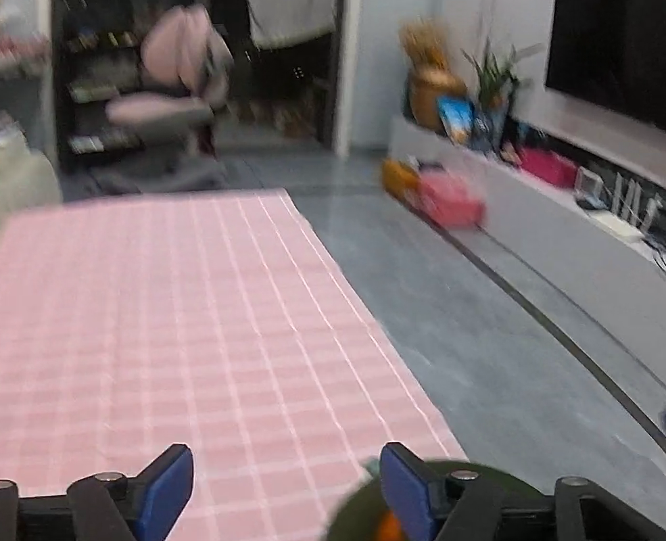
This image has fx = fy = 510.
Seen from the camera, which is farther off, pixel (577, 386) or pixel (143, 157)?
Pixel (143, 157).
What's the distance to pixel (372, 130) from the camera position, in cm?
Around 314 cm.
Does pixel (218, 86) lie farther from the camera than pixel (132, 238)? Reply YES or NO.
YES.
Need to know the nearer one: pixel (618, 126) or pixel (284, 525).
Pixel (284, 525).
